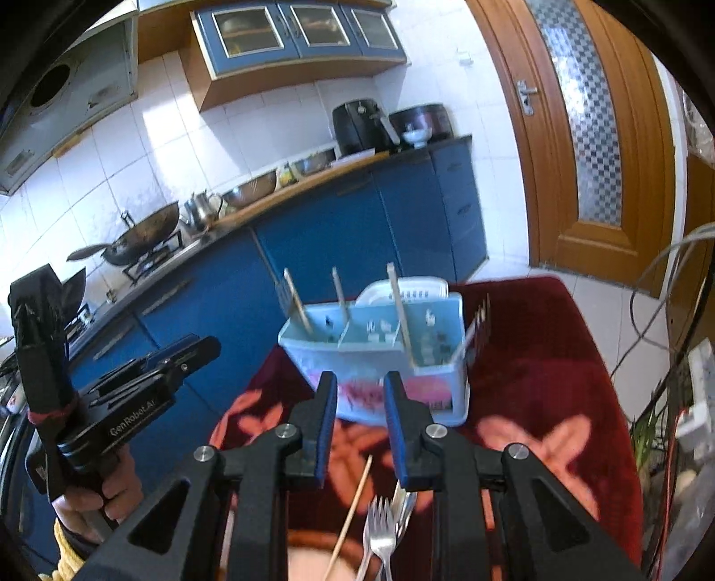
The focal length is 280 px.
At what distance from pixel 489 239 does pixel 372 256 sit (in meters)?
0.985

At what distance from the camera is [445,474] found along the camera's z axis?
0.060 metres

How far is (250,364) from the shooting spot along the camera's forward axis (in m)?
0.762

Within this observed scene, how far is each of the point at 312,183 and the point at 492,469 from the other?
0.806 meters

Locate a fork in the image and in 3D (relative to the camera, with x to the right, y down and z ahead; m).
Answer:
(380, 532), at (0.021, 0.209, 0.196)

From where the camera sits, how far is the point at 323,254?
84.0 centimetres

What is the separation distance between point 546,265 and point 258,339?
153.6 centimetres

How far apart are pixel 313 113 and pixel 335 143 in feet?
0.708

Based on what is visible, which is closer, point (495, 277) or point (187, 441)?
point (187, 441)

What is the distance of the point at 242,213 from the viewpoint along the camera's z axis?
0.650 meters

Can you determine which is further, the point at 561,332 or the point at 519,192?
the point at 519,192

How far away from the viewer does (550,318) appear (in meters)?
0.357

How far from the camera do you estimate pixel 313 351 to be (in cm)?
27.1

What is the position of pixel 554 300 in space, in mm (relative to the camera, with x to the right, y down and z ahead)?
(337, -18, 383)

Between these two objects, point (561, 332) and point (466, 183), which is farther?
point (466, 183)

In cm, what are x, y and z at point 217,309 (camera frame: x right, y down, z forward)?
(-37.3, -0.3, 66.3)

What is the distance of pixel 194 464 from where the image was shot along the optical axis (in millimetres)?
61

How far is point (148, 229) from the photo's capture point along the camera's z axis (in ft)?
1.951
